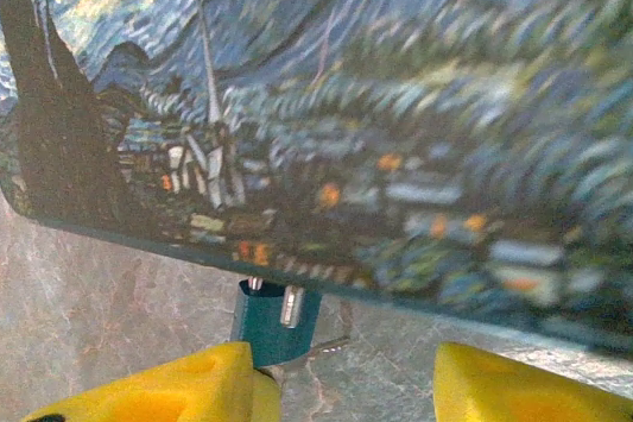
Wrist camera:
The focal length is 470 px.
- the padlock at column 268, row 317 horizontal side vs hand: left
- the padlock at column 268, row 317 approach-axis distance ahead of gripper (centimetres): 3
